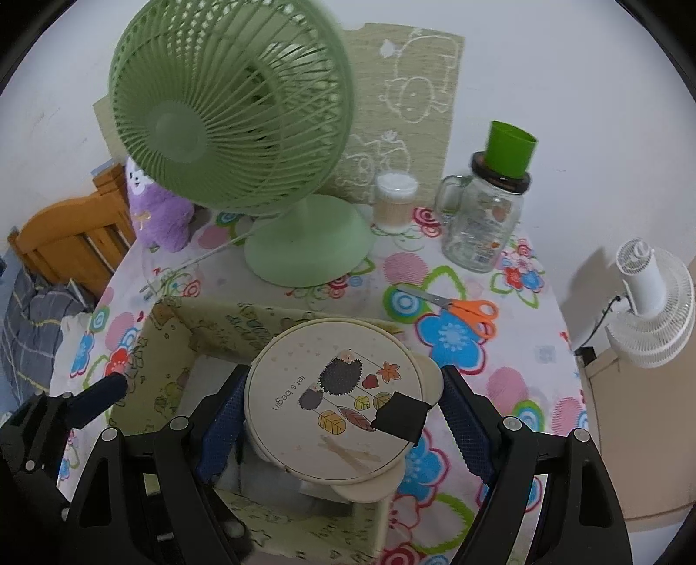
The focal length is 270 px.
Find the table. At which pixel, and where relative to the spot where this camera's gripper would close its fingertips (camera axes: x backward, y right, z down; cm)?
[500, 383], offset (-10.7, 16.1, 5.3)

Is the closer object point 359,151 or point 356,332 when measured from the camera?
point 356,332

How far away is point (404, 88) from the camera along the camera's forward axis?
264 millimetres

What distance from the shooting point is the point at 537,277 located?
1.046ft

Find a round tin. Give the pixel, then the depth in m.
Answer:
(331, 400), 0.098 m

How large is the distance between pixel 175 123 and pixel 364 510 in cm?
25.9

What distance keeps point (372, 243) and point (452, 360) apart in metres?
0.185

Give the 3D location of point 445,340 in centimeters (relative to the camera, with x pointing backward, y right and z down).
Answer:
(-26.8, 10.5, 4.6)

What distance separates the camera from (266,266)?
324mm

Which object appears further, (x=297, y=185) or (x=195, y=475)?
(x=297, y=185)

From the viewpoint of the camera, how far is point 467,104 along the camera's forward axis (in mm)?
267

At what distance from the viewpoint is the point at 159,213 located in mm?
311

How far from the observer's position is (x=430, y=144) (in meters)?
0.327

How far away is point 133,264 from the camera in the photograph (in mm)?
354

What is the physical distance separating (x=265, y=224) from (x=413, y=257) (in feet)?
0.683

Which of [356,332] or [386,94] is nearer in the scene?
[356,332]

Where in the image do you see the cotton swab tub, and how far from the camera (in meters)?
(394, 202), 0.323 meters

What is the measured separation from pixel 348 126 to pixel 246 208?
0.374 feet

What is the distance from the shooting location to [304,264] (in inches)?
12.53

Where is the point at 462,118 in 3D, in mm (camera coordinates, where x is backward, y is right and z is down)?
(-286, 162, -250)
